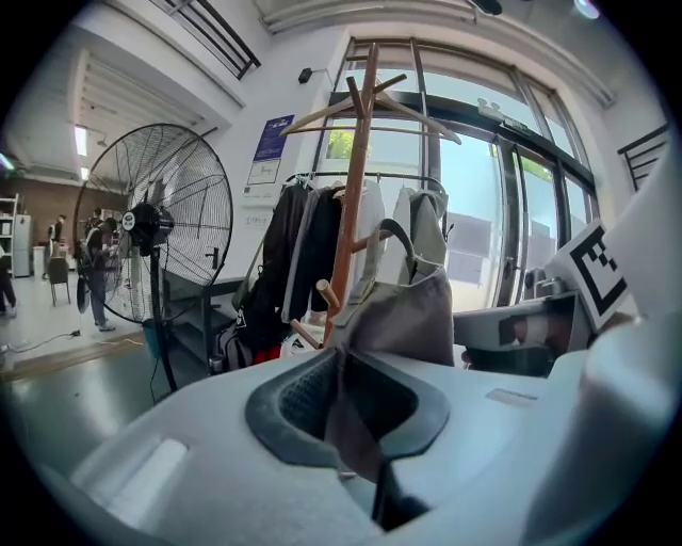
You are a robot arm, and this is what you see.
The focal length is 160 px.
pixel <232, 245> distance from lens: 112.6 centimetres
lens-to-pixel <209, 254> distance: 105.9 centimetres
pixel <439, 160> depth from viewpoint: 100.9 centimetres
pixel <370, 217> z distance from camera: 70.7 centimetres
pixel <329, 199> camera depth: 71.0 centimetres
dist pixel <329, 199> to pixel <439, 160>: 104.6 centimetres
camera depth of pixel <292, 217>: 75.3 centimetres
